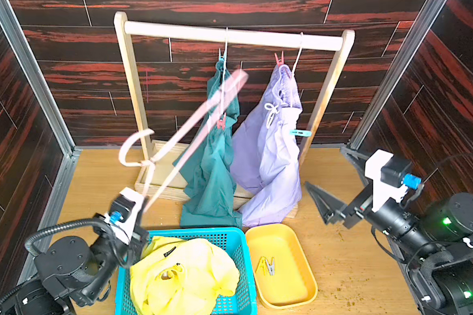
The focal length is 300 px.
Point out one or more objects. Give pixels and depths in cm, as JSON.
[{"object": "yellow clothespin", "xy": [262, 266], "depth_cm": 89.4}, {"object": "yellow plastic tray", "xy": [283, 271], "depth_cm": 88.8}]
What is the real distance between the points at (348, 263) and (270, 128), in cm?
48.9
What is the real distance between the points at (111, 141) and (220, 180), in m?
0.667
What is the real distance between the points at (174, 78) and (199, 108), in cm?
55.0
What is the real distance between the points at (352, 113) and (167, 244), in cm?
86.1
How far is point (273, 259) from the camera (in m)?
0.909
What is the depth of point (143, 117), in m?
0.932
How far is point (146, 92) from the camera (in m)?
1.040
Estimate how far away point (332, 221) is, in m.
0.479
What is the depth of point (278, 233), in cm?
91.3
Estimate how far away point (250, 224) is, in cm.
97.6
